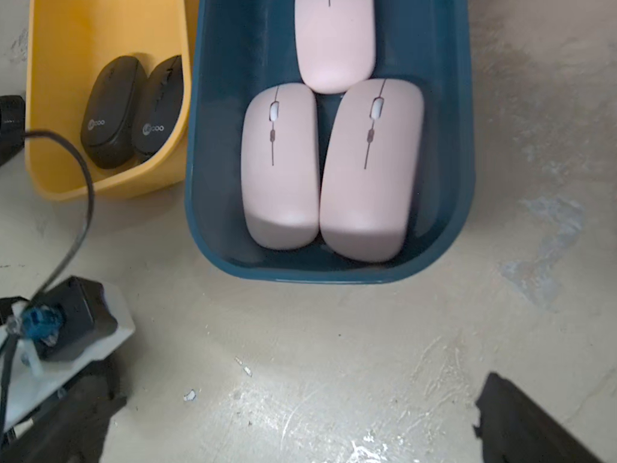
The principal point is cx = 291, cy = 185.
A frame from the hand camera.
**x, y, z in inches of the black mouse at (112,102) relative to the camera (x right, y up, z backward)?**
[-6.2, 2.6, -14.0]

